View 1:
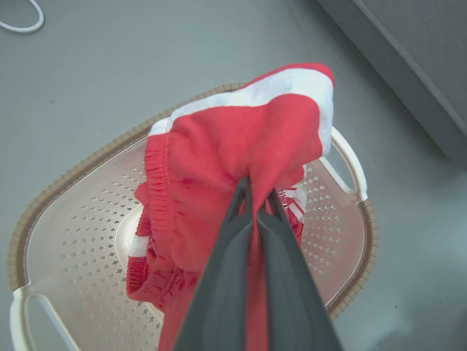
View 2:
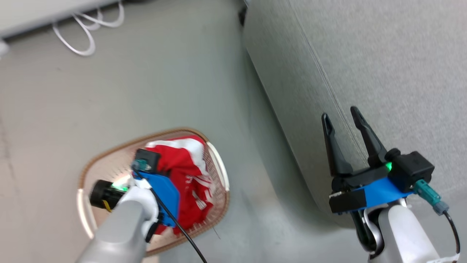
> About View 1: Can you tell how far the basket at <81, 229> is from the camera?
It's about 10.4 inches away.
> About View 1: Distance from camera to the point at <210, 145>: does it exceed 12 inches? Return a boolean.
False
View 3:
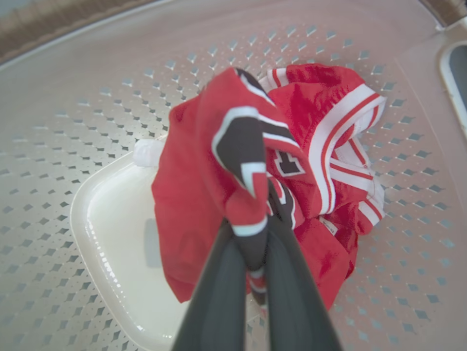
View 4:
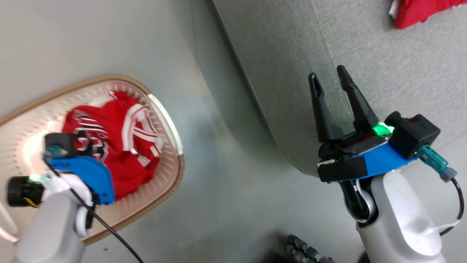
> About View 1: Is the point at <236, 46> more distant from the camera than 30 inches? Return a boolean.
False
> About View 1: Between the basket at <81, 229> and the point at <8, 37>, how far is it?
~15.7 inches
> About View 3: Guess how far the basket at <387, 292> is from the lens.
It's roughly 6.4 inches from the lens.
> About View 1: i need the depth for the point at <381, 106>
That's 15.1 inches.
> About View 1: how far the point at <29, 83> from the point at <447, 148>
It's about 26.5 inches.
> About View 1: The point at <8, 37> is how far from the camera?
The camera is 16.4 inches from the point at <8, 37>.
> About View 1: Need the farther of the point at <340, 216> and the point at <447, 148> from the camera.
The point at <447, 148> is further away.
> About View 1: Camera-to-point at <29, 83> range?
The point at <29, 83> sits about 15.9 inches away.
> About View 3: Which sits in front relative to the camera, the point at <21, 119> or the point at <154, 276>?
The point at <21, 119> is closer.
